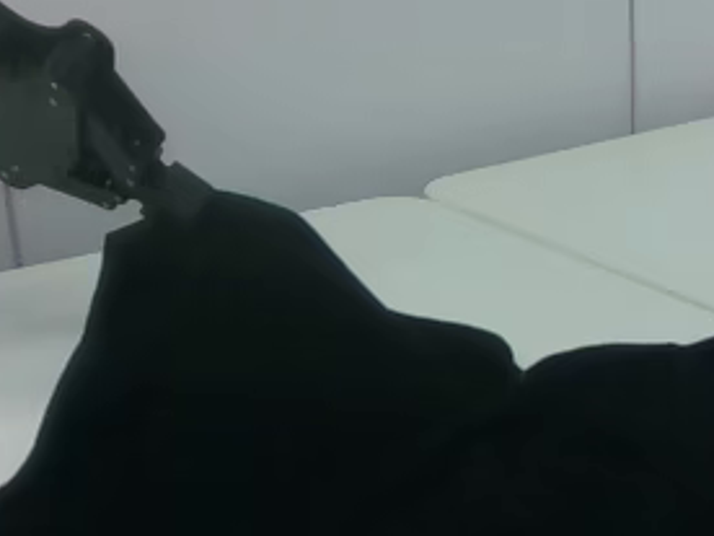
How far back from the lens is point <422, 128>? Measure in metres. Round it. Roughly 0.94 metres
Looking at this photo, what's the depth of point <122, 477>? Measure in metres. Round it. Roughly 0.54 metres
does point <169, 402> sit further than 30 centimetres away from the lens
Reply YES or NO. YES
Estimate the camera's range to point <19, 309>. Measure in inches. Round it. Roughly 30 inches
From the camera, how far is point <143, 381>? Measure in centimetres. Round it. Roughly 59 centimetres
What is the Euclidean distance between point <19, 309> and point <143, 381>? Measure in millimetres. Roughly 181 millimetres
